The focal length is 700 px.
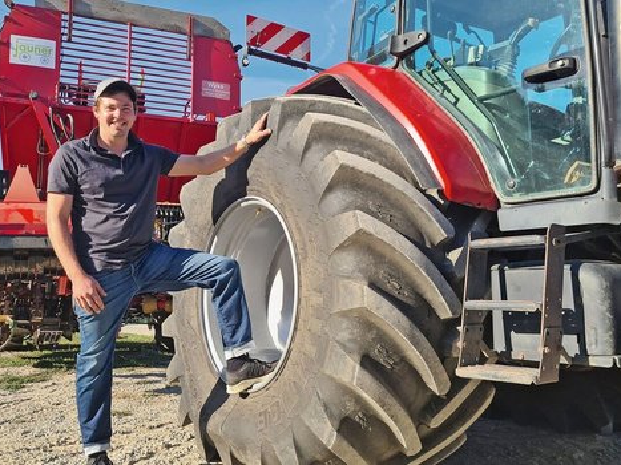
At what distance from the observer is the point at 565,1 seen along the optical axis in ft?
7.52

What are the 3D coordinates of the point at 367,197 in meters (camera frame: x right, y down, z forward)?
(0.19, -0.12, 2.31)

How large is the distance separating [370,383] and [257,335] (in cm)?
117

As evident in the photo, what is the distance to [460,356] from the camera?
2.08 meters

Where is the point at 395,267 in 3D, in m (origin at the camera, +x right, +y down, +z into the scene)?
(0.26, 0.11, 2.18)

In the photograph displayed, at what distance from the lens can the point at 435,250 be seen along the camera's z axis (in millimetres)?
2200

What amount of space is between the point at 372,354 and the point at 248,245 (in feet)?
4.08

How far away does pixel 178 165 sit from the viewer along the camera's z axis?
3139 mm

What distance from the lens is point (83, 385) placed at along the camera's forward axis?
2.96 m

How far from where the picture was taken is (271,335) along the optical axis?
3239 mm

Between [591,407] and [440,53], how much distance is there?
1980 millimetres

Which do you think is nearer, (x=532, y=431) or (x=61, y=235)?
(x=61, y=235)

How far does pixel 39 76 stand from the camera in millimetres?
6207

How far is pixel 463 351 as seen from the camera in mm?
2083

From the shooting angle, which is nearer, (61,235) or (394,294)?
(394,294)

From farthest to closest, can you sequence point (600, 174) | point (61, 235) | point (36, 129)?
1. point (36, 129)
2. point (61, 235)
3. point (600, 174)

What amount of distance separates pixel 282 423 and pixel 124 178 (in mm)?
1249

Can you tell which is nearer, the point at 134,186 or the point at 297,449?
the point at 297,449

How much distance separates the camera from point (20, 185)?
6182 millimetres

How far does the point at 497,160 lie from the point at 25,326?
5.25m

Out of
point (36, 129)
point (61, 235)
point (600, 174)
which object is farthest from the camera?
point (36, 129)

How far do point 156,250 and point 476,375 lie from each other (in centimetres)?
158

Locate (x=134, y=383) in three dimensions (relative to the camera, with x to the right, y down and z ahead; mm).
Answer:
(-1411, 1213, 5620)
